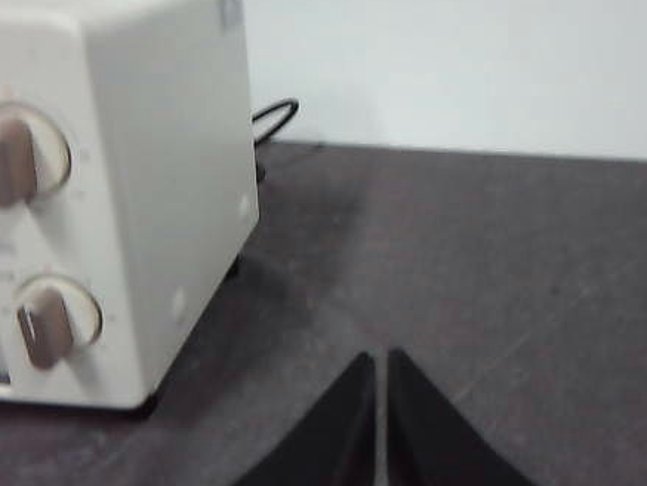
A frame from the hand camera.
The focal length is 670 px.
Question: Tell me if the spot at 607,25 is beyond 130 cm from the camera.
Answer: No

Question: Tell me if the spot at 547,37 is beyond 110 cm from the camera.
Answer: No

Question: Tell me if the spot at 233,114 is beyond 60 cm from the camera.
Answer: No

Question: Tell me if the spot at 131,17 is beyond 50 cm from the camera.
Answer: No

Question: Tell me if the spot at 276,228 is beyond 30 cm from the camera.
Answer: Yes

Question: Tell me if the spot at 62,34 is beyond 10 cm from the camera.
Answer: Yes

